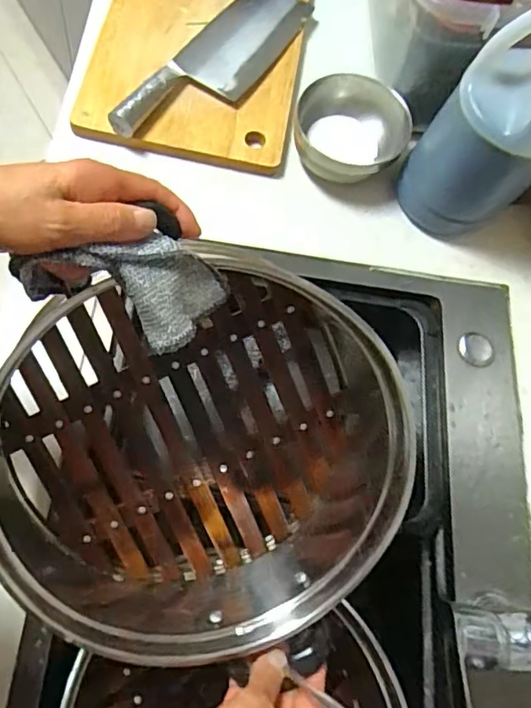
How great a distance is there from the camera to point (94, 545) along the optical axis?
494 mm

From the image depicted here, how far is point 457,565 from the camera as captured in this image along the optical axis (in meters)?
0.57

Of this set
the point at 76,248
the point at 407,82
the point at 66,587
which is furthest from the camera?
the point at 407,82

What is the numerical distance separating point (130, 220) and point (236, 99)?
1.315ft

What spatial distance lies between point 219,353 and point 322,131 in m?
0.34

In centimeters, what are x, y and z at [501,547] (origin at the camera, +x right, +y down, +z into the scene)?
(21.0, 17.4, 57.6)

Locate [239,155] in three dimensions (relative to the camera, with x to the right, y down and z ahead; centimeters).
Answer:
(-3.4, -23.5, 63.2)

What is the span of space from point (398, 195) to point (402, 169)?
0.03m

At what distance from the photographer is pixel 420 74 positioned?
0.59m

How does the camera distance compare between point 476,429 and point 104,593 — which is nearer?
point 104,593

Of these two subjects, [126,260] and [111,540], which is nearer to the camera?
[126,260]

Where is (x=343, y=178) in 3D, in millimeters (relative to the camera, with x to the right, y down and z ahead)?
(84, -203, 634)

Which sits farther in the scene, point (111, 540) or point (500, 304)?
point (500, 304)

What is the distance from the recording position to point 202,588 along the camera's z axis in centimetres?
52.1

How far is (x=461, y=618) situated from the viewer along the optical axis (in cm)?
48.2

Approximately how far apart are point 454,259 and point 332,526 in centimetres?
32.3

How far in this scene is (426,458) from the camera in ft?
1.99

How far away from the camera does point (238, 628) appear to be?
1.562 feet

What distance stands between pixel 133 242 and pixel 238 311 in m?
0.16

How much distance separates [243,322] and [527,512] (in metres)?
0.33

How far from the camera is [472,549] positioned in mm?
577

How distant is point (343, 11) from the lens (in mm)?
744

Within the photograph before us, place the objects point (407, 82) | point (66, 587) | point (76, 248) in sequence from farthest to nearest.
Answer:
point (407, 82) → point (66, 587) → point (76, 248)
